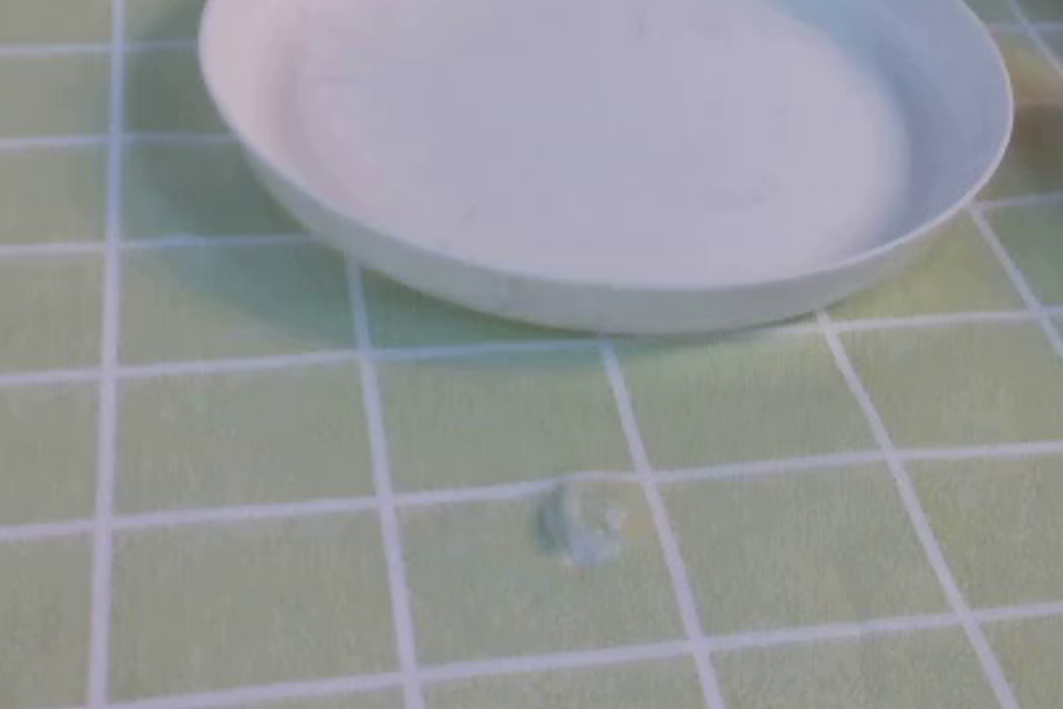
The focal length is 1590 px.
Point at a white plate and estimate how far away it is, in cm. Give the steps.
Position in the image: (604, 99)
Edges: (201, 51), (1002, 146)
Apparent size = √((1002 − 201)² + (146 − 51)²) = 807 px
Actual size ≈ 17.9 cm
Distance from the camera = focal length × actual size / apparent size = 1590 × 17.9 / 807 = 35.3 cm
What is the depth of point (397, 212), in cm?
34.4
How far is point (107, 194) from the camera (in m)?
0.344
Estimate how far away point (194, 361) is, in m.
0.307
